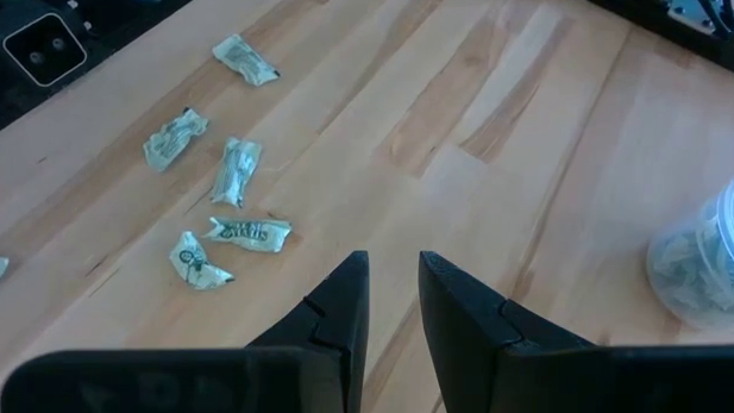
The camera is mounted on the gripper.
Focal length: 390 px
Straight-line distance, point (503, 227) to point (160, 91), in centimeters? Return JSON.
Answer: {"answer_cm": 29.6}
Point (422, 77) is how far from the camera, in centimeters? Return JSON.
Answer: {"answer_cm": 35.7}
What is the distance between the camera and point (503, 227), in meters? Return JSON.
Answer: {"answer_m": 0.299}
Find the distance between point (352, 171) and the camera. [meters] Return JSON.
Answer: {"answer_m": 0.304}
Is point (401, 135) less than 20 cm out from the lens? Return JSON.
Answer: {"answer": false}
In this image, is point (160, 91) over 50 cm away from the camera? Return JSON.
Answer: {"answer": false}
